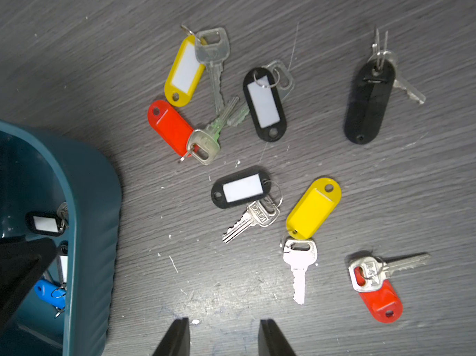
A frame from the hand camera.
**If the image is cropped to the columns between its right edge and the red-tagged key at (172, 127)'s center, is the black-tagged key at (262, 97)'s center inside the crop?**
yes

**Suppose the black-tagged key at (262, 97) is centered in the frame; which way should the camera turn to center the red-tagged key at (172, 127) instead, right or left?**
left

